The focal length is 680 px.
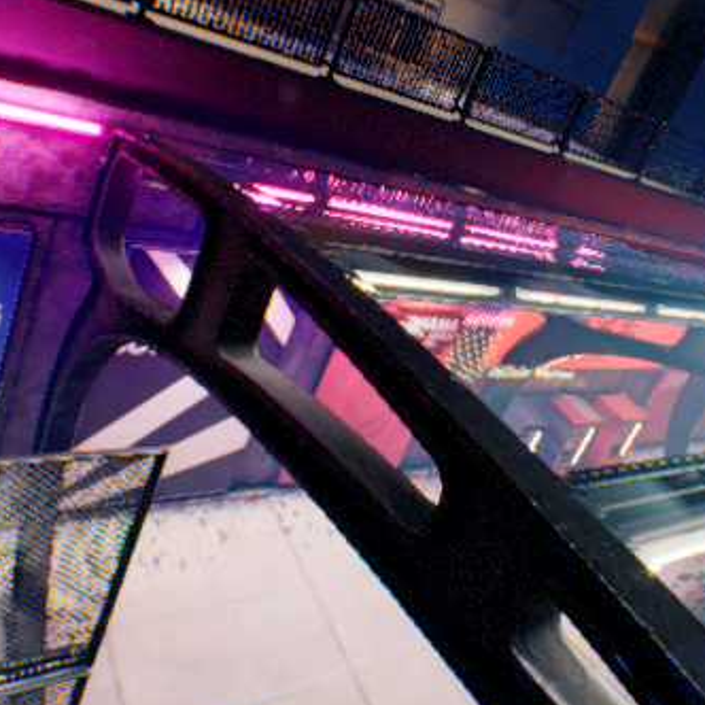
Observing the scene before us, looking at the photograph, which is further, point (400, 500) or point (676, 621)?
point (400, 500)

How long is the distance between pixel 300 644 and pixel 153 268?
5700mm

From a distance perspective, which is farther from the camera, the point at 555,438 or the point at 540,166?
the point at 555,438

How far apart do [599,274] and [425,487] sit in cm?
839

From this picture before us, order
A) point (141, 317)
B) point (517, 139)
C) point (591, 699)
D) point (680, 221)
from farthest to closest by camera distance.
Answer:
point (517, 139)
point (680, 221)
point (141, 317)
point (591, 699)

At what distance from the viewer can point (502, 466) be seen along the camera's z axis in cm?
257

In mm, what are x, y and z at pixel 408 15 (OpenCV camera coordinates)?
(804, -4797, 9036)

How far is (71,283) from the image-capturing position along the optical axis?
876 centimetres

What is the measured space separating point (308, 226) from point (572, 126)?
841 centimetres

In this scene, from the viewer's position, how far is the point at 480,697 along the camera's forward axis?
263cm

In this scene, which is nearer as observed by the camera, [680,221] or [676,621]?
[676,621]

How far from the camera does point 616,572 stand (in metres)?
2.26

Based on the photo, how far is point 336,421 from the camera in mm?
3873

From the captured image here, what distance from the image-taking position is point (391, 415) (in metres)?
13.0

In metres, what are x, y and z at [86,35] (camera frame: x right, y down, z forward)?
(-2.77, -3.36, 7.07)

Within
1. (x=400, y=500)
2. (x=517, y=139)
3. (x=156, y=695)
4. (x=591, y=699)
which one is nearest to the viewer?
(x=591, y=699)

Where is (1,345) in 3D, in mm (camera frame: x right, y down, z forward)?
(-4114, -176, 8721)

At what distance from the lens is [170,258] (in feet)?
29.4

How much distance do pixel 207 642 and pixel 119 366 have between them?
3881 mm

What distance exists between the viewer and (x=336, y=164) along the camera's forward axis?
909 cm

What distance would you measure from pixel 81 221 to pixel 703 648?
7.93 m

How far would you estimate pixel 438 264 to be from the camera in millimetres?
5690

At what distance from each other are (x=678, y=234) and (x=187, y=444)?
1100cm
